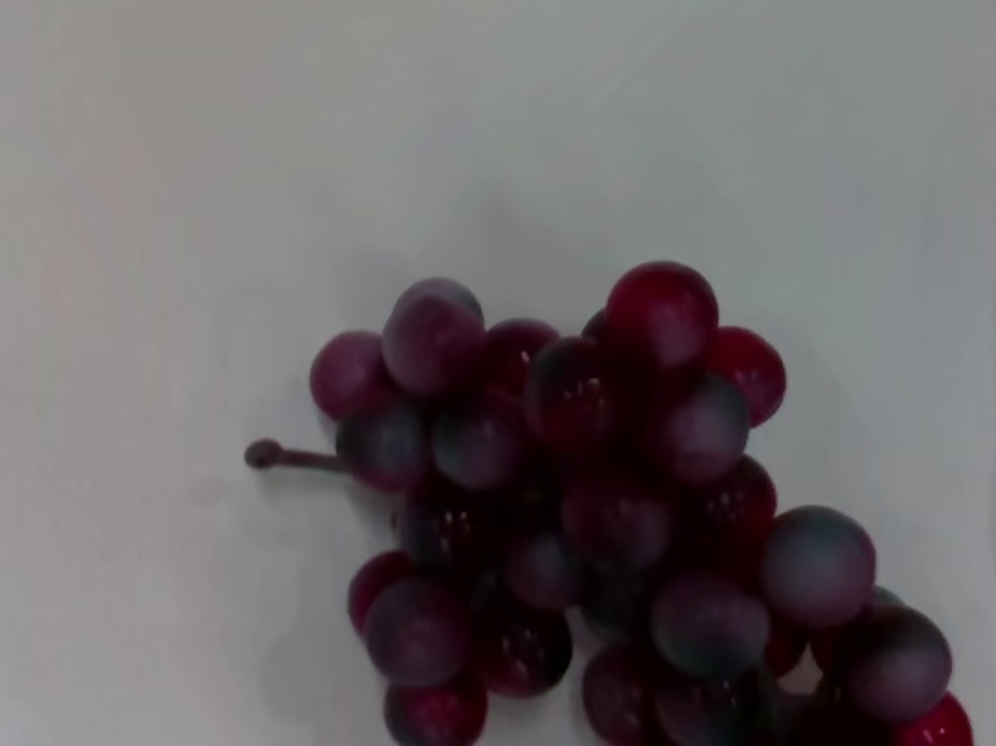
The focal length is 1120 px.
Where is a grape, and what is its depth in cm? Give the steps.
Position in the image: (605, 506)
Edge pixels: (561, 510), (669, 537)
Size in pixels = √((669 − 561)² + (537 − 510)²) = 111 px
Physical size ≈ 1.8 cm
Depth = focal length × physical size / size in pixels = 1120 × 1.8 / 111 = 18.2 cm
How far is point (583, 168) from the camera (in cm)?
26.5
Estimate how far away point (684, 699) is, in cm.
19.3
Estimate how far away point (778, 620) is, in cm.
19.3
